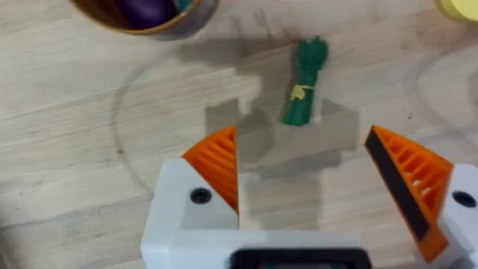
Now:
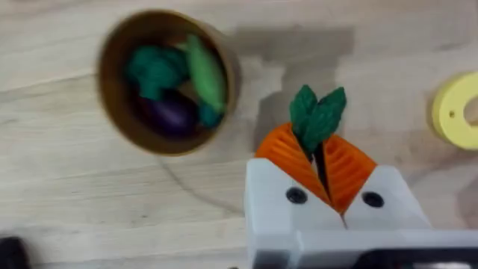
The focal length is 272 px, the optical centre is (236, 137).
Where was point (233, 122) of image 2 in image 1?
[215, 24]
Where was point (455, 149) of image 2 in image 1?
[466, 27]
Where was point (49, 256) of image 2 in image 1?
[10, 217]
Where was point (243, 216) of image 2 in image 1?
hidden
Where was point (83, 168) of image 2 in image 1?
[39, 102]
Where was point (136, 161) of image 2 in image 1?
[103, 85]
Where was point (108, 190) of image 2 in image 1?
[73, 125]
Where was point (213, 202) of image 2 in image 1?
[201, 123]
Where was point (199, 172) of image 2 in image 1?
[181, 90]
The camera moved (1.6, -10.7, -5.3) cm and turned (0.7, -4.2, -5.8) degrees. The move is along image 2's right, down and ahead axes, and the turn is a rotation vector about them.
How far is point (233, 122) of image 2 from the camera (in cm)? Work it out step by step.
Match in image 1: (215, 24)
Lens distortion: small
With the camera's turn undone = (215, 24) rotated by (-0.7, 4.2, 5.8) degrees = (246, 28)
Disparity in y = 28 - 122 = -94 px
Pixels from centre = 28 - 137 = -109 px
Depth = (focal length * move down - pixels from centre * move ahead) / disparity = (272 * (-10.7) - (-109) * (-5.3)) / (-94) = (-2910.4 - 577.7) / (-94) = -3488.1 / (-94) = 37.1 cm
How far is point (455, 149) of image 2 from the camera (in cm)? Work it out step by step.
Match in image 1: (466, 27)
Lens distortion: small
With the camera's turn undone = (466, 27) rotated by (-0.7, 4.2, 5.8) degrees = (512, 50)
Disparity in y = 50 - 149 = -99 px
Pixels from centre = 50 - 137 = -87 px
Depth = (focal length * move down - pixels from centre * move ahead) / disparity = (272 * (-10.7) - (-87) * (-5.3)) / (-99) = (-2910.4 - 461.1) / (-99) = -3371.5 / (-99) = 34.1 cm
